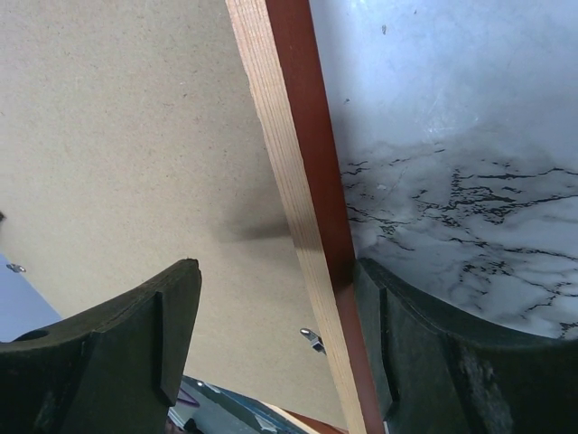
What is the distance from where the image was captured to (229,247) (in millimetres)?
184

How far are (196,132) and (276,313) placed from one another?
0.10 m

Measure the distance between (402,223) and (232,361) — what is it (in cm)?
19.6

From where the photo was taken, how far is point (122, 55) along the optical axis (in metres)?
0.15

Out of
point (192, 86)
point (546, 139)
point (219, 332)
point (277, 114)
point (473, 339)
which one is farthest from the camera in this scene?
point (219, 332)

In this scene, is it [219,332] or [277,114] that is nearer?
[277,114]

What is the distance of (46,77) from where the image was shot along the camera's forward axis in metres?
0.19

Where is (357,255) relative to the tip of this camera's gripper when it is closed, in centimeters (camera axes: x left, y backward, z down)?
(-3.4, -0.2, -0.4)

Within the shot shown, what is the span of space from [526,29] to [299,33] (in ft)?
0.19

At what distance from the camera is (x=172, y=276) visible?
0.12 meters

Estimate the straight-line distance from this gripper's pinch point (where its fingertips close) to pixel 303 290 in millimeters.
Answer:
31

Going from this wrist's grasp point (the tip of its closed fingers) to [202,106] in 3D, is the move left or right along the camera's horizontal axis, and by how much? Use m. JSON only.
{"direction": "left", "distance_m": 0.030}

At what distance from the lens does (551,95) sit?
81 mm

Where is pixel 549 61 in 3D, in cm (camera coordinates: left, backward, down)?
(-5.7, -7.8, -3.5)

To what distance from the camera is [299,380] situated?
23.0 cm

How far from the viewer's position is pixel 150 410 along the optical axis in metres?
0.09

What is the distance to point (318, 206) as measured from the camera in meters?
0.12

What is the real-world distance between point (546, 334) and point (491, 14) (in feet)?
0.33

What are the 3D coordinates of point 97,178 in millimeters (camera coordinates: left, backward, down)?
(122, -221, -25)

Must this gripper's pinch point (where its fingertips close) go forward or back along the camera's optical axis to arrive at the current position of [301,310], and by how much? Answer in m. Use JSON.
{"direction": "forward", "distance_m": 0.034}

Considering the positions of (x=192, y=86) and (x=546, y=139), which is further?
(x=192, y=86)

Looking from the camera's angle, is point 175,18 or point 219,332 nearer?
point 175,18

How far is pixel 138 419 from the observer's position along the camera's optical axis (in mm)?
86

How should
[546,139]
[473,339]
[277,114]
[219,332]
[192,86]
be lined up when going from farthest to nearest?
[219,332] → [192,86] → [277,114] → [546,139] → [473,339]

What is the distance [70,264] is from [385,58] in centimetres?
34.9

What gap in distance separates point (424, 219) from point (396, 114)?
0.122 feet

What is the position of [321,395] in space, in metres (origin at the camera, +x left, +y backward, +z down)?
(-0.020, -0.228, 0.114)
